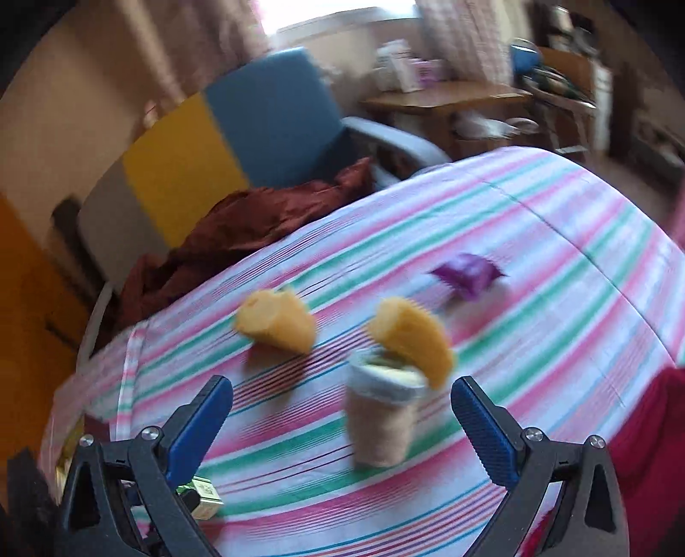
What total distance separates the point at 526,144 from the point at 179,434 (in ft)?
3.896

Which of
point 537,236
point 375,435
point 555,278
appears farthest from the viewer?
point 537,236

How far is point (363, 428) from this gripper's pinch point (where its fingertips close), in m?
0.050

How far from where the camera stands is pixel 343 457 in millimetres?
184

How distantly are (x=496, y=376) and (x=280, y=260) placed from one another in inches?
11.92

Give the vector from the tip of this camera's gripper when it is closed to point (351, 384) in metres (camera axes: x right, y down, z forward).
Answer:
(0.005, 0.014, 0.025)

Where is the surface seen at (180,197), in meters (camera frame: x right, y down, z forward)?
(-0.544, -0.350, 0.725)

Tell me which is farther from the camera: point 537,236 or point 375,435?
point 537,236

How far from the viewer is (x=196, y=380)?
0.921 feet

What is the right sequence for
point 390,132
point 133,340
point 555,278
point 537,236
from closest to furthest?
point 555,278
point 537,236
point 133,340
point 390,132

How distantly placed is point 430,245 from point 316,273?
0.462ft

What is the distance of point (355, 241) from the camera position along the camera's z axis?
335mm

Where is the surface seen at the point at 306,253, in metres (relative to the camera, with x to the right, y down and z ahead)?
(-0.047, -0.064, 0.353)

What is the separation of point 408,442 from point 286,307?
154mm

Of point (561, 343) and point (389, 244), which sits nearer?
point (561, 343)

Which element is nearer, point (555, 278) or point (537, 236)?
point (555, 278)

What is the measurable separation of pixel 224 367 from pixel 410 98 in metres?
0.962

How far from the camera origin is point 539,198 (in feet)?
0.906

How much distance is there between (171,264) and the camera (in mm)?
495

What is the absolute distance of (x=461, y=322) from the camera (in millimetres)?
221

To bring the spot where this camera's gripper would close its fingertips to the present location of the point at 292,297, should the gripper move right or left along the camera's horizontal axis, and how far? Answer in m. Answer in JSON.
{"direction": "left", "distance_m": 0.047}

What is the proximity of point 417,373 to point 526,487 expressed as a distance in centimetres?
10.8

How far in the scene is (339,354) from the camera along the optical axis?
24.6 centimetres

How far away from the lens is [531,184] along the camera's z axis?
297 millimetres

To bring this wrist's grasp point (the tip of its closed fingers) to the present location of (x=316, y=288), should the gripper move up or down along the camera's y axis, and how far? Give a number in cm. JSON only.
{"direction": "up", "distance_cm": 5.1}

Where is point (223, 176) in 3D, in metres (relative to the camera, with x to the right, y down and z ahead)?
(-0.385, -0.406, 0.731)

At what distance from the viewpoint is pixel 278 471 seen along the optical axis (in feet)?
0.622
